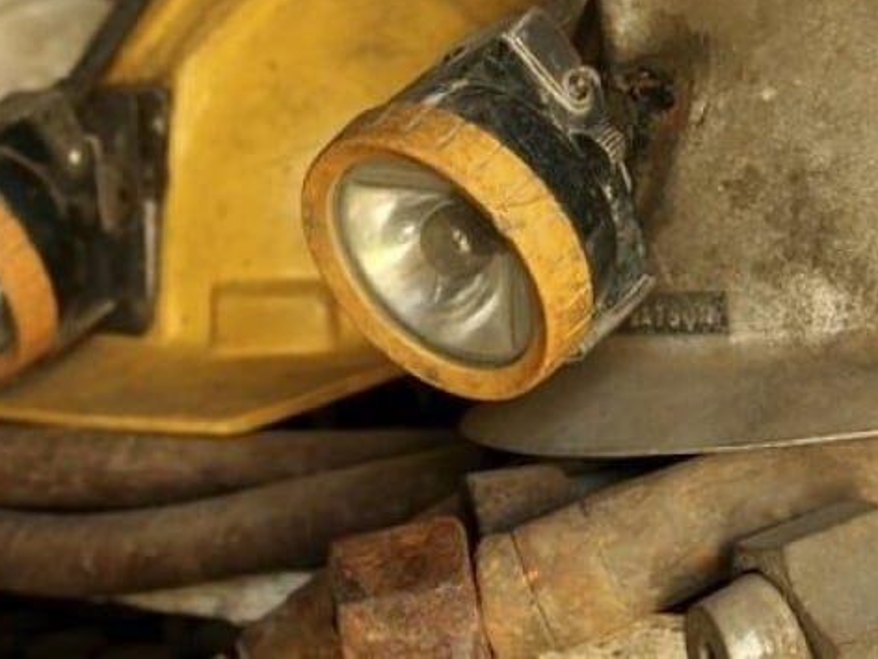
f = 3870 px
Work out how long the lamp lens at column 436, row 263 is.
Approximately 6.3 cm.
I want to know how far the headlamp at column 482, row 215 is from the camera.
About 95.9 cm from the camera.
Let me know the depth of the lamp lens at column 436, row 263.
The camera is 97.3 cm from the lamp lens at column 436, row 263.
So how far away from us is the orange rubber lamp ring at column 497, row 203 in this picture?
Around 91.8 cm.
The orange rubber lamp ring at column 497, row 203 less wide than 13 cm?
yep
